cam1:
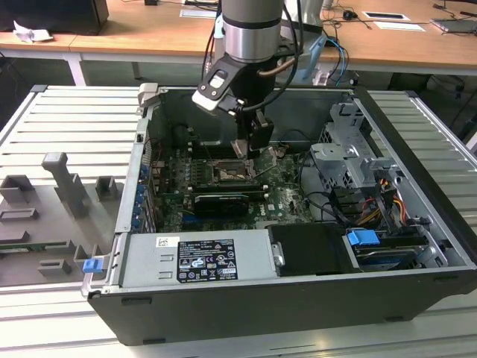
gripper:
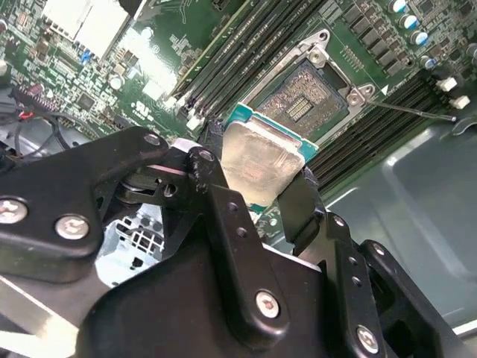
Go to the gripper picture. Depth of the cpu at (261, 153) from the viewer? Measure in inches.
5.6 in

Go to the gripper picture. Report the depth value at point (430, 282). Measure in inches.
6.9 in

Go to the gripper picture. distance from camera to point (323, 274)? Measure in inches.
3.6 in

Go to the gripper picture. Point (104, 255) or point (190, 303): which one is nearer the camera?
point (190, 303)

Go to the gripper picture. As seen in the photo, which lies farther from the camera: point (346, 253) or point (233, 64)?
point (233, 64)

